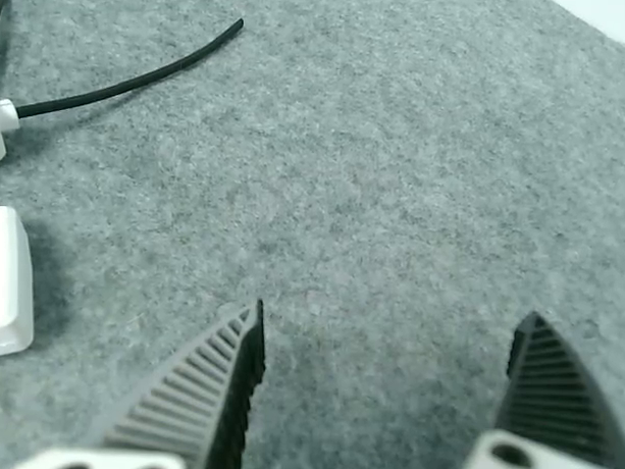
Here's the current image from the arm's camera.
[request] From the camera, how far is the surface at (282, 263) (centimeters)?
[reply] ~16.9cm.
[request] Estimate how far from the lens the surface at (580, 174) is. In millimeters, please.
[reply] ~225mm.
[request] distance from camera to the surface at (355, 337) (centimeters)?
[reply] ~16.5cm.
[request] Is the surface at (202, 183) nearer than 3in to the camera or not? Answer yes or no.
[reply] No.
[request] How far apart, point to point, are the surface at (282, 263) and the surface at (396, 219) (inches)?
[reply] ~1.9in.
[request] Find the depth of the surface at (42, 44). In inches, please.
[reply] ~7.5in.
